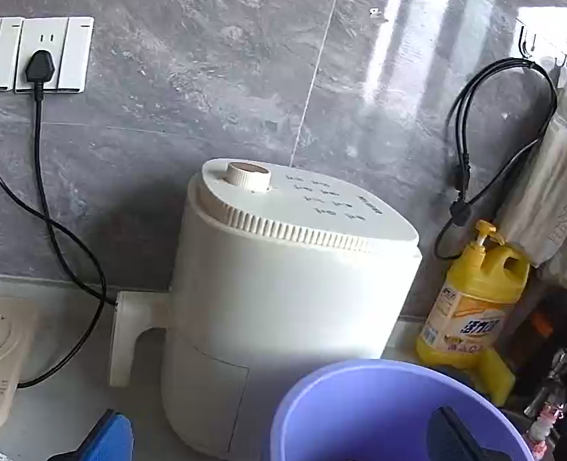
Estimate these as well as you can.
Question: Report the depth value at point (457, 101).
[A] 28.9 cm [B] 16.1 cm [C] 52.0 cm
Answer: [C]

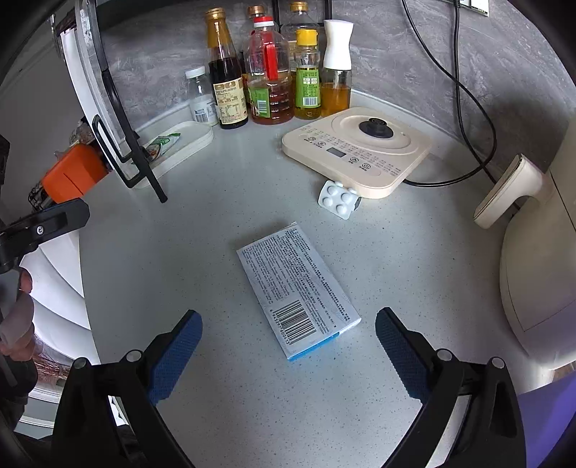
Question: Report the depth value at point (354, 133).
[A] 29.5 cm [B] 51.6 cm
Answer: [A]

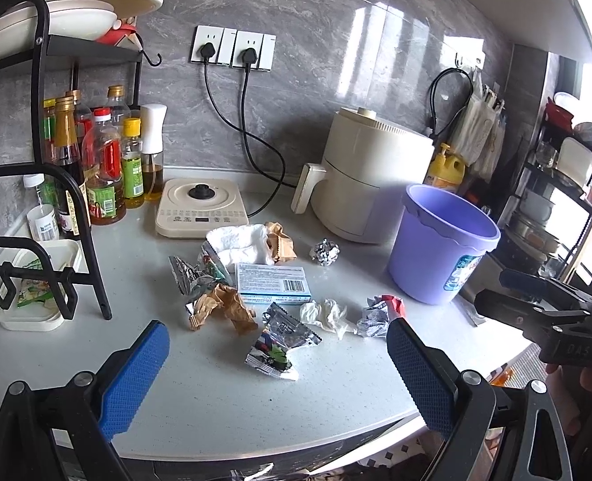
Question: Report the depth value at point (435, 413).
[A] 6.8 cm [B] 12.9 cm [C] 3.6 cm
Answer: [A]

